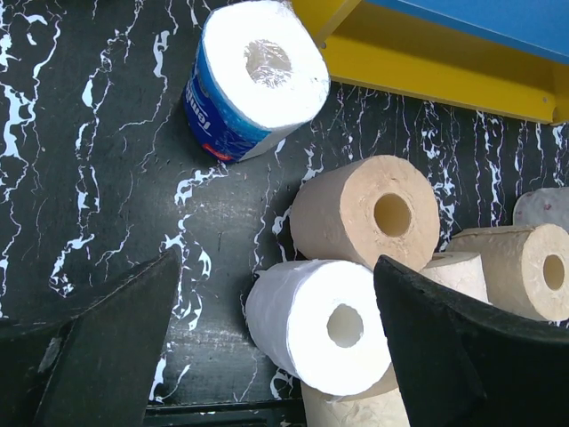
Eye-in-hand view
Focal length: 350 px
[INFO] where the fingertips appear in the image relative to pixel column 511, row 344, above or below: above
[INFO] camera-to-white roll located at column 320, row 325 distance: 27.9 cm
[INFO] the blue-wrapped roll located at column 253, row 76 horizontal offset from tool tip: 1.8 cm to the left
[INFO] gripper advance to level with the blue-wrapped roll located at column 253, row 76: 17.4 cm
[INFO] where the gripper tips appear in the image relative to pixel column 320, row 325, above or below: above
